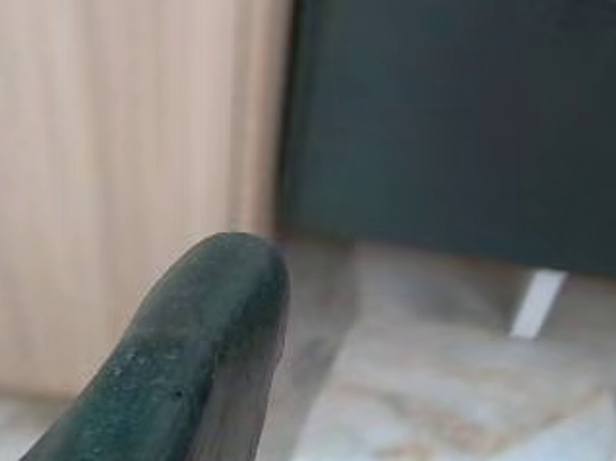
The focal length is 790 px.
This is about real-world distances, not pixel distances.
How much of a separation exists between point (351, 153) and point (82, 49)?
1.034 feet

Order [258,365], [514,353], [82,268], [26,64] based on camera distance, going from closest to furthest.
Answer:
[258,365], [26,64], [82,268], [514,353]

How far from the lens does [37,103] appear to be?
604 millimetres

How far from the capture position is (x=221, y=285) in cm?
8.9

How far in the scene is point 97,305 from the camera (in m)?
0.743

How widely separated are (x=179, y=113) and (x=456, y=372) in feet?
1.947

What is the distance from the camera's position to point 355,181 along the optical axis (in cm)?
83.2

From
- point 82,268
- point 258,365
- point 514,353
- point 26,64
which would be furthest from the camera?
point 514,353

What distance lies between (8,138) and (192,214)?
0.145 m

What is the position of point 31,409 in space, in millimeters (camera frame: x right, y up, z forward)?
(-307, -203, 926)

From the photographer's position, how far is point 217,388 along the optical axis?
7.3cm

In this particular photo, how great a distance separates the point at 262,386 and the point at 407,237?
2.558ft

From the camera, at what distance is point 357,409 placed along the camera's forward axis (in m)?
0.971

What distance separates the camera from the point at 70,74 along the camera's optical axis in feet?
1.917

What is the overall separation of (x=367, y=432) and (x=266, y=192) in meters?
0.360

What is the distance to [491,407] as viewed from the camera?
0.994 meters

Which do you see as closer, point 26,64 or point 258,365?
point 258,365

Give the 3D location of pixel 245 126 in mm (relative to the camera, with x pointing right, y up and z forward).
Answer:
(-45, 77, 596)

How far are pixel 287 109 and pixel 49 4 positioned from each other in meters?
0.277

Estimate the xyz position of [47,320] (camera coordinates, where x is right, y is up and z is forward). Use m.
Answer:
(-0.239, -0.084, 0.765)

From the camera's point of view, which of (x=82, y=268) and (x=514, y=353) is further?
(x=514, y=353)

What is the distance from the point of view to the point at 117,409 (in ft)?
0.217
